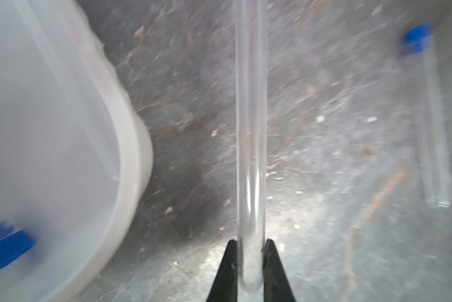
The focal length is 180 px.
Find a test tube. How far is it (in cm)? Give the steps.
Location: (418, 38)
Endpoints: (417, 26), (440, 206)
Apparent size = √((440 - 417)² + (206 - 26)²) = 181 px
Physical size ≈ 16.2 cm
Distance from the camera = focal length × physical size / apparent size = 180 × 16.2 / 181 = 16.1 cm
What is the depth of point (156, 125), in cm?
12.2
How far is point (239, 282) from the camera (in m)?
0.08
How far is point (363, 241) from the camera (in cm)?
16.1
